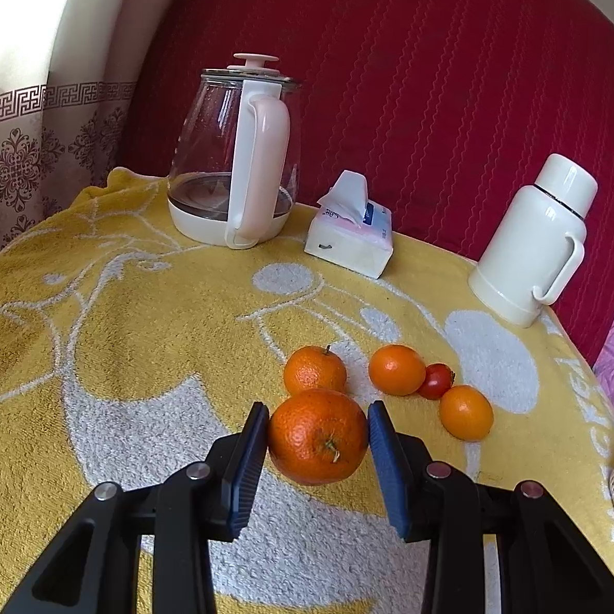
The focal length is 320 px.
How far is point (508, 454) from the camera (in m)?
0.213
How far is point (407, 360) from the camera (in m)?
0.218
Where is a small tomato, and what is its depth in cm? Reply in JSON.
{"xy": [437, 381], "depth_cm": 22.8}
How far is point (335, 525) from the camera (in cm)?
14.8
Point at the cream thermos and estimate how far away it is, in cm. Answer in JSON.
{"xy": [537, 241], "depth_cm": 32.8}
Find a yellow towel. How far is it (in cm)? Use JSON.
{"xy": [114, 350], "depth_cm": 18.2}
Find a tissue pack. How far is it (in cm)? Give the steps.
Location: (353, 230)
Endpoints: (319, 208), (392, 237)
Apparent size = √((392 − 319)² + (237 − 208)²) = 79 px
Physical size ≈ 8.7 cm
Distance = focal length × physical size / apparent size = 320 × 8.7 / 79 = 35.2 cm
